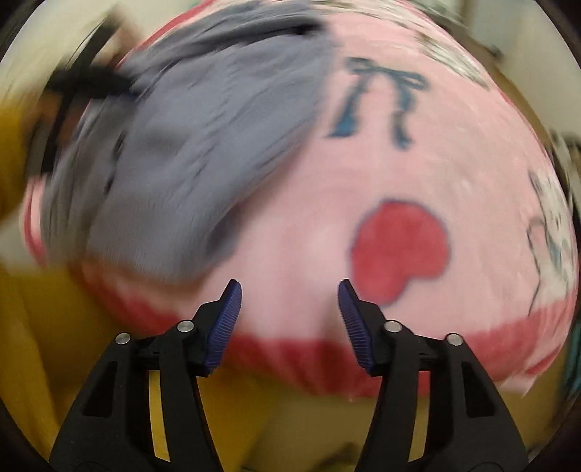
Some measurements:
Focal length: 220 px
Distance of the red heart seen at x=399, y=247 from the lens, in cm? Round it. 14 centimetres
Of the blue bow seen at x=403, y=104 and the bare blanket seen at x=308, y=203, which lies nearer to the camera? The bare blanket
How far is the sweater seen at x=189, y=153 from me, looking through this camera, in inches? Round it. 7 inches
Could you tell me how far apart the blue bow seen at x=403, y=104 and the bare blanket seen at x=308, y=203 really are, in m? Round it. 0.16 metres
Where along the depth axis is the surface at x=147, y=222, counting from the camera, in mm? 156 millimetres
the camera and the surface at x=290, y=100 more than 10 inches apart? Nope
